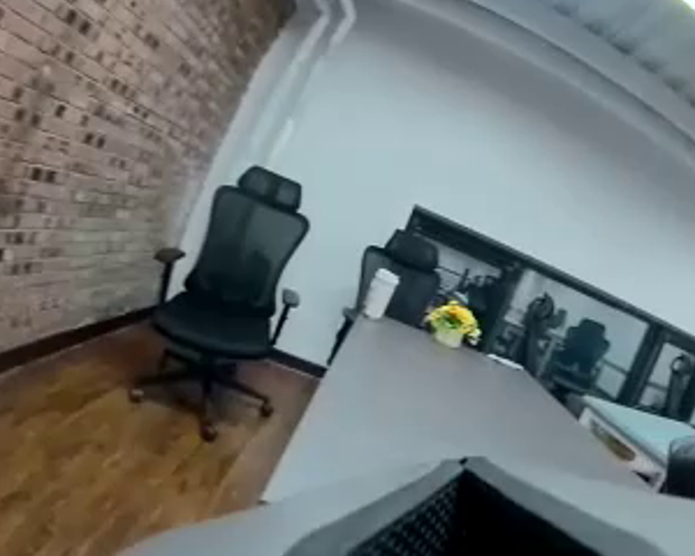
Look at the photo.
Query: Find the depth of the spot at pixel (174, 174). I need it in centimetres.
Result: approximately 205.6 centimetres
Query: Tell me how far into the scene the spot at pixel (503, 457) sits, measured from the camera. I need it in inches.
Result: approximately 22.6 inches
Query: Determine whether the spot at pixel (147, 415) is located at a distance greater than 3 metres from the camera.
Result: no
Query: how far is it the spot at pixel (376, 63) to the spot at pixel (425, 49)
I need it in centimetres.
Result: approximately 35.8 centimetres
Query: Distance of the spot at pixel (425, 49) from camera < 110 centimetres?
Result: no
